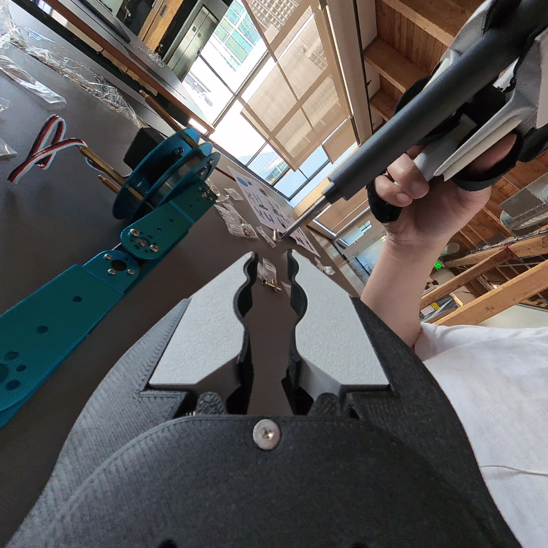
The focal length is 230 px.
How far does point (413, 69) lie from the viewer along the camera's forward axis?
3.570 meters

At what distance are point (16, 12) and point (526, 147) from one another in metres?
0.679

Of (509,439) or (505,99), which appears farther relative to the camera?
(509,439)

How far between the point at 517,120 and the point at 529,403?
0.802 ft

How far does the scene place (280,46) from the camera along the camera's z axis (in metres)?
3.325

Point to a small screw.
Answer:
(275, 235)

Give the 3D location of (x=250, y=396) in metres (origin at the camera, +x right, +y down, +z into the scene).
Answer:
(-0.023, 0.119, 0.223)

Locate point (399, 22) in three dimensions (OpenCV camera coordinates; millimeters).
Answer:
(1770, -3554, 3251)

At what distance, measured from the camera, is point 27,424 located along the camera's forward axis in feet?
0.364

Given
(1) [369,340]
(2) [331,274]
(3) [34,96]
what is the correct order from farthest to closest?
(2) [331,274], (3) [34,96], (1) [369,340]

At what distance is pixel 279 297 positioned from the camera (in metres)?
0.413

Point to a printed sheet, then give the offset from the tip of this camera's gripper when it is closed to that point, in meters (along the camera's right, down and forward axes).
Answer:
(267,201), offset (-0.024, -0.234, 0.641)

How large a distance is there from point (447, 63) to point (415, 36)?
4.776 metres

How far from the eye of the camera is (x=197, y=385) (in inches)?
2.51

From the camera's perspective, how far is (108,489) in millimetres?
43

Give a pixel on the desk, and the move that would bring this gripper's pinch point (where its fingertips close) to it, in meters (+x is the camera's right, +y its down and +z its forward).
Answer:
(192, 267), offset (-0.100, 0.006, 0.132)

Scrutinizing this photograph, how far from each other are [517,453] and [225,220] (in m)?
0.462

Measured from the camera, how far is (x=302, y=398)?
0.221 meters

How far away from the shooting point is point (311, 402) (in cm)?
19.7

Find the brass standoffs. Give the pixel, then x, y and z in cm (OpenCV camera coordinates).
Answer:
[272,284], at (-0.3, 1.8, 41.0)

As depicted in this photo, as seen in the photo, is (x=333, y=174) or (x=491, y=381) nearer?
(x=333, y=174)
